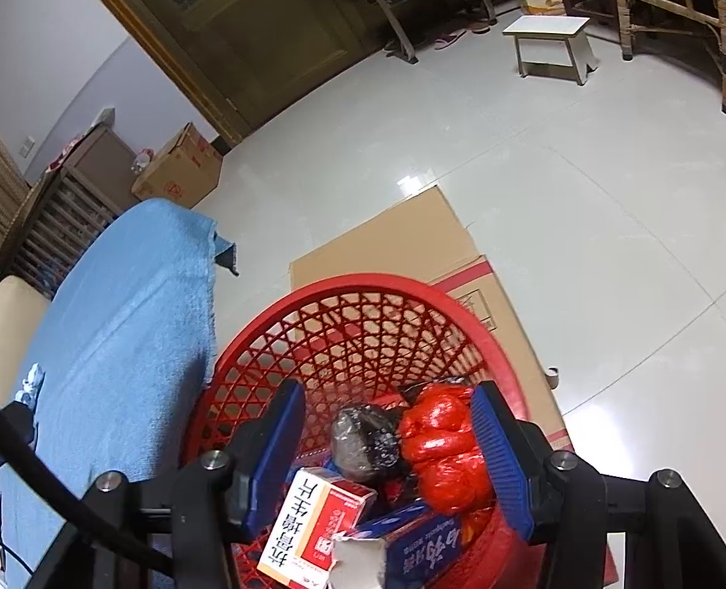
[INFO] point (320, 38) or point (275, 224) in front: Point (275, 224)
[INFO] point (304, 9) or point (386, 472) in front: Point (386, 472)
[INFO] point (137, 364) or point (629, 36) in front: Point (137, 364)
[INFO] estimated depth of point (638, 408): 21in
